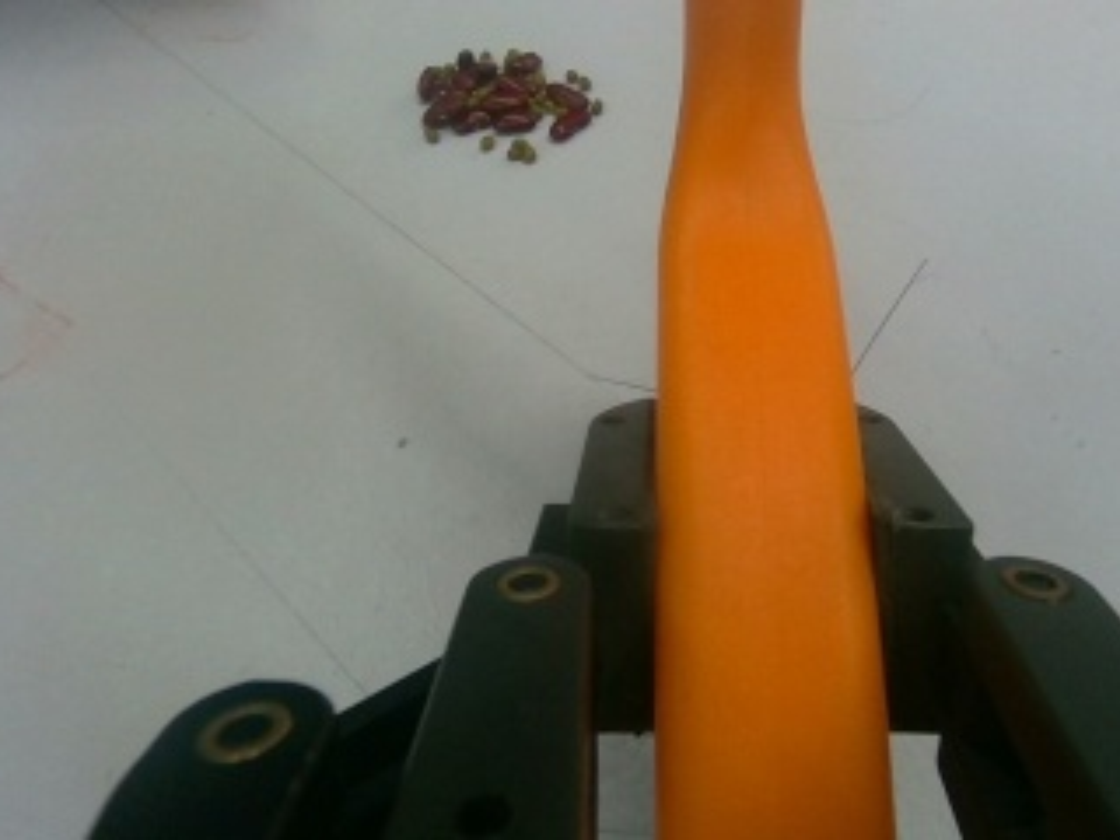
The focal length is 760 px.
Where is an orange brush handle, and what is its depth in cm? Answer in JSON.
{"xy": [775, 743], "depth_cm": 7.0}
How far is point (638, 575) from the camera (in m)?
0.078
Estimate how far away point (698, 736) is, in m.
0.071
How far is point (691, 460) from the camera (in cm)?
8.6
